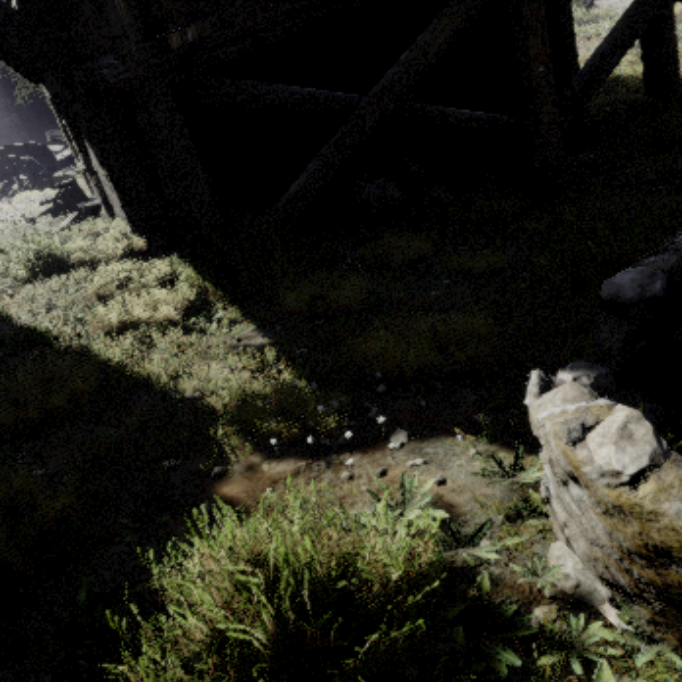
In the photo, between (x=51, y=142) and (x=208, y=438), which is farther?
(x=51, y=142)

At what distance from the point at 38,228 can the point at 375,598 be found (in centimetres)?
1121

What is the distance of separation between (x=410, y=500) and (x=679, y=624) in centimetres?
115

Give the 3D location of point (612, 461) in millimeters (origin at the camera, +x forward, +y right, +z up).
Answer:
(1847, 762, -346)

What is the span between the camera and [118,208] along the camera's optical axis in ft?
31.1

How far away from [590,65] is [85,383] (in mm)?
7529

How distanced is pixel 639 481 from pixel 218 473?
6.96 ft

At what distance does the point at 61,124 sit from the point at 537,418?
1229 cm

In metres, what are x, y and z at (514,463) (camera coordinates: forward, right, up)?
(2.96, 0.78, -0.57)

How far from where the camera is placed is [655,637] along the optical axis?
79.0 inches

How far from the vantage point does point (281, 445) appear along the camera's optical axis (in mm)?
3499

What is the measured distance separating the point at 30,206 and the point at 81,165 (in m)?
3.43

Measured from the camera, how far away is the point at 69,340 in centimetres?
575

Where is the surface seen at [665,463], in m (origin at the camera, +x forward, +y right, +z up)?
(1.81, 0.89, -0.34)

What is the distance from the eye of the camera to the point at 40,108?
3086cm

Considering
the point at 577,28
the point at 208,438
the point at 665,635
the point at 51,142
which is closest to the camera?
the point at 665,635

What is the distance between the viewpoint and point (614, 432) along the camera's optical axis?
6.24 feet

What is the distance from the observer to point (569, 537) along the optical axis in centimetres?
229

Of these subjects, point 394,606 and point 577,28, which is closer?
point 394,606

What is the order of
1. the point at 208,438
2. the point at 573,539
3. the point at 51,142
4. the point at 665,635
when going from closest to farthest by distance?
the point at 665,635
the point at 573,539
the point at 208,438
the point at 51,142

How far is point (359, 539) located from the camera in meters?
2.44

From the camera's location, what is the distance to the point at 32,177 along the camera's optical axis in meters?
16.5

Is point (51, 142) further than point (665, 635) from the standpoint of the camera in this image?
Yes
